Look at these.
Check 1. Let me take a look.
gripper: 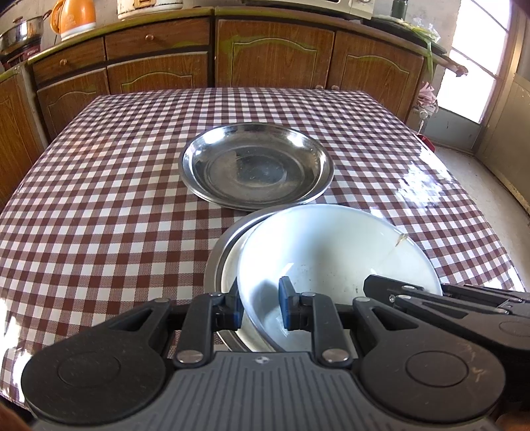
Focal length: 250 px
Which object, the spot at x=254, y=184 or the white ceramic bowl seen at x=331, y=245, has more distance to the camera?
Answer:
the spot at x=254, y=184
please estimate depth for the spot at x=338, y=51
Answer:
roughly 62.3cm
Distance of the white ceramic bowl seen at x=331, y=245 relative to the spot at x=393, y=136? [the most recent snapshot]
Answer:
roughly 46.2cm
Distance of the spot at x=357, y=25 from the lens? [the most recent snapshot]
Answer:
roughly 54.6cm
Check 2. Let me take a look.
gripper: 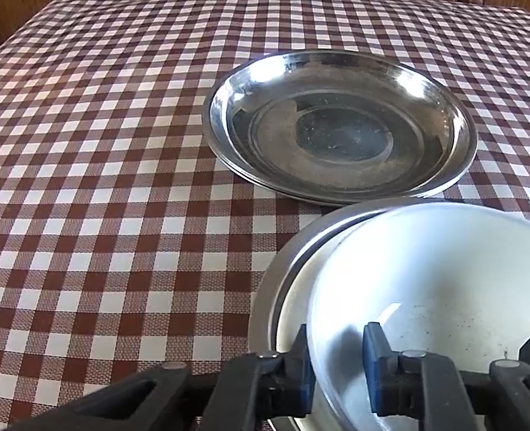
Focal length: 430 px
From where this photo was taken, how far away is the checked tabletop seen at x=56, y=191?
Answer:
roughly 30.0cm
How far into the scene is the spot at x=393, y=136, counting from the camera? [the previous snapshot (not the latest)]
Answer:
roughly 49.2cm
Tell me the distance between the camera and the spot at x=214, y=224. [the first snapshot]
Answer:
roughly 27.9cm
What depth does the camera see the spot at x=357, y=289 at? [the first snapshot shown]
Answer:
roughly 16.7cm
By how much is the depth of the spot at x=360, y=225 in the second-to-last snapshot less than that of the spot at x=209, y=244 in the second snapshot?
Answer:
9.5cm
